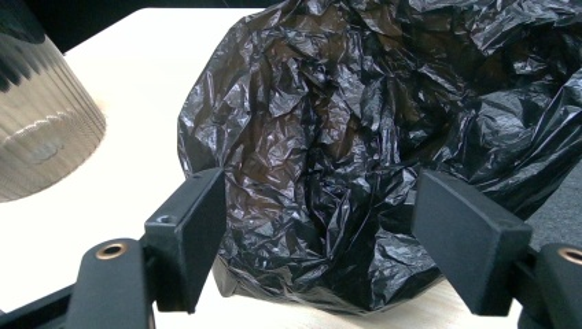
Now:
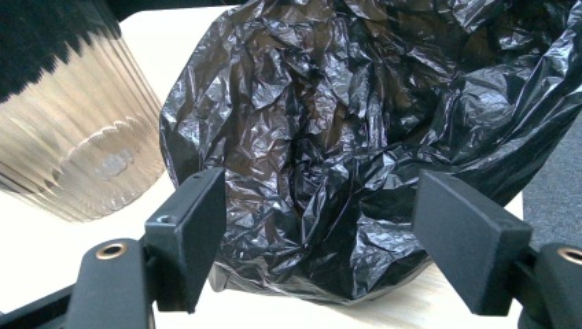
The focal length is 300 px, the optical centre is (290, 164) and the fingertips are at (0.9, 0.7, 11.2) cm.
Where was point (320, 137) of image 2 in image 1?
[332, 147]
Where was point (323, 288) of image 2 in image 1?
[343, 299]
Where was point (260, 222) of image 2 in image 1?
[280, 231]
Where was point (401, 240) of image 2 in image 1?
[419, 255]
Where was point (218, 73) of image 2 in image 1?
[237, 79]
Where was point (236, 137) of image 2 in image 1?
[253, 144]
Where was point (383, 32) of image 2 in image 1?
[396, 47]
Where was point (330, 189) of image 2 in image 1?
[353, 203]
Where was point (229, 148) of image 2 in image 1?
[247, 155]
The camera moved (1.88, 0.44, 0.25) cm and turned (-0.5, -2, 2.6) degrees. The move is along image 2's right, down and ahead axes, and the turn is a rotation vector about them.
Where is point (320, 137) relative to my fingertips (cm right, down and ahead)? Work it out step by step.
Same point in image 1: (332, 147)
Lens distortion: small
Corrected for the turn = (332, 147) rotated by (0.5, 2, -2.6) degrees = (342, 142)
Shift in x = 342 − 320 = 22 px
Pixels from centre = 342 − 290 = 52 px
Depth = (focal length × move right − pixels from centre × move ahead) / shift = (300 × 1.88 − 52 × 0.25) / 22 = (564 − 13) / 22 = 551 / 22 = 25.0 cm
Right of the camera = (x − centre x) × depth / focal length = (320 − 290) × 25.0 / 300 = 2.5 cm
Down from the camera = (y − centre y) × depth / focal length = (137 − 164) × 25.0 / 300 = -2.2 cm
From the fingertips = (right, down, depth) − fingertips = (2.5, -2.2, 25.0) − (0.9, 0.7, 11.2) = (1.6, -2.9, 13.8) cm
Is that point where the fingertips would close? no
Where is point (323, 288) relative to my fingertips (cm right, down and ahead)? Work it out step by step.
Same point in image 1: (343, 299)
Lens distortion: small
Corrected for the turn = (343, 299) rotated by (0.5, 2, -2.6) degrees = (360, 294)
Shift in x = 360 − 323 = 37 px
Pixels from centre = 360 − 290 = 70 px
Depth = (focal length × move right − pixels from centre × move ahead) / shift = (300 × 1.88 − 70 × 0.25) / 37 = (564 − 17.5) / 37 = 546.5 / 37 = 14.8 cm
Right of the camera = (x − centre x) × depth / focal length = (323 − 290) × 14.8 / 300 = 1.6 cm
Down from the camera = (y − centre y) × depth / focal length = (288 − 164) × 14.8 / 300 = 6.1 cm
From the fingertips = (right, down, depth) − fingertips = (1.6, 6.1, 14.8) − (0.9, 0.7, 11.2) = (0.7, 5.4, 3.6) cm
Is that point where the fingertips would close? no
